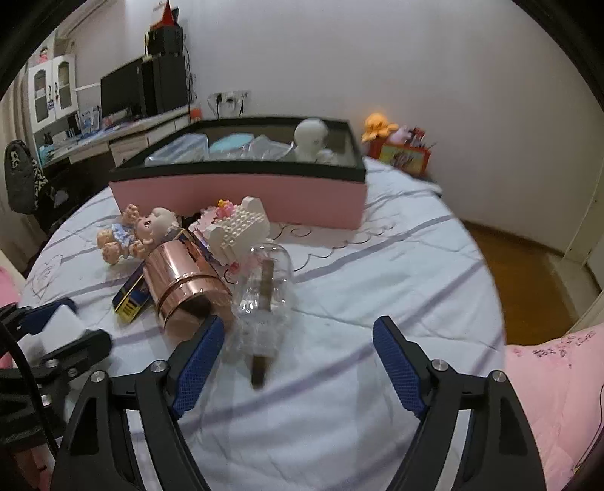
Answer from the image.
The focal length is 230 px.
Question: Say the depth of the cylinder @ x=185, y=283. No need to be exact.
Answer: 103 millimetres.

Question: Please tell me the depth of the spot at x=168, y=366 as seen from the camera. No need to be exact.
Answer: 67 millimetres.

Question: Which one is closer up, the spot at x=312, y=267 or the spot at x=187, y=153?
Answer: The spot at x=312, y=267.

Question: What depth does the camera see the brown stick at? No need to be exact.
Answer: 118 millimetres.

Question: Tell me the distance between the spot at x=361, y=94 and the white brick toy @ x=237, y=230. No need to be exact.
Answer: 1317 millimetres.

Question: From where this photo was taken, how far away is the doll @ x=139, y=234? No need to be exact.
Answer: 152 millimetres.

